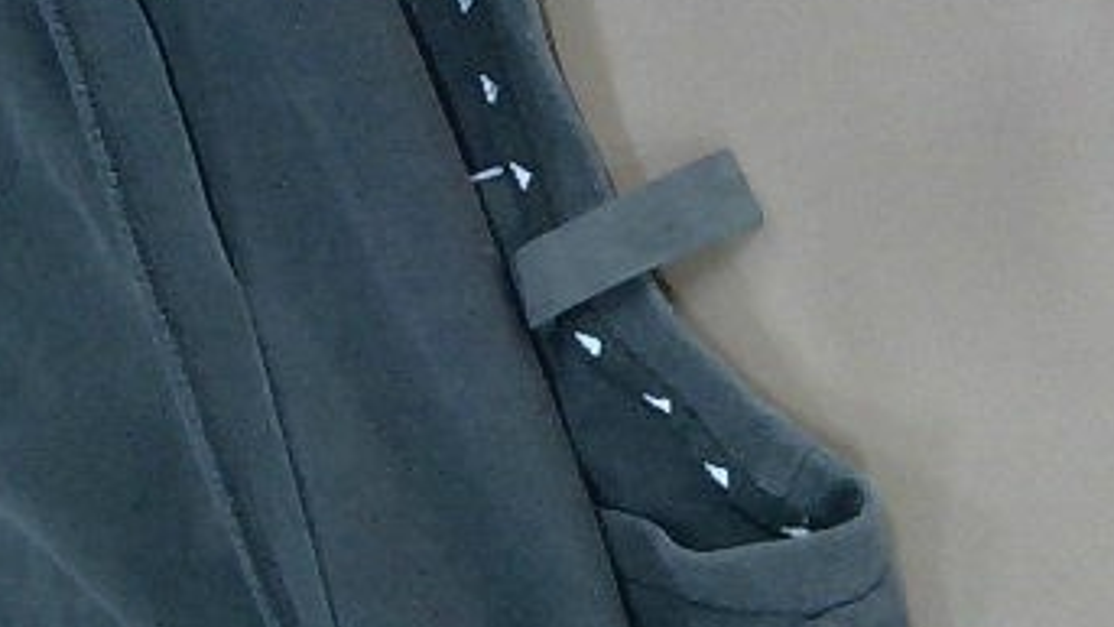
how long the small loop tag at x=631, y=232 in real life
No need to be exact.
52 mm.
What's the actual width across the small loop tag at x=631, y=232? No need to be exact.
16 mm.
